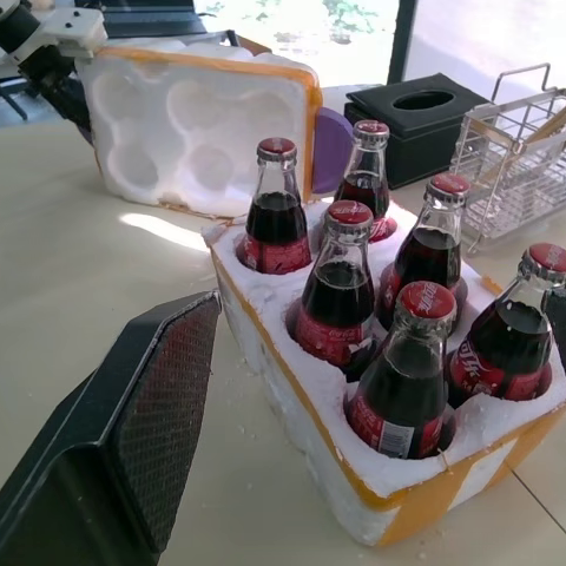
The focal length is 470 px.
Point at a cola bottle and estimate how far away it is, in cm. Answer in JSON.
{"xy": [501, 356], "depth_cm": 27.3}
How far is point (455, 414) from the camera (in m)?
0.28
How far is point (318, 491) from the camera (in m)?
0.33
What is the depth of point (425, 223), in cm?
31.6
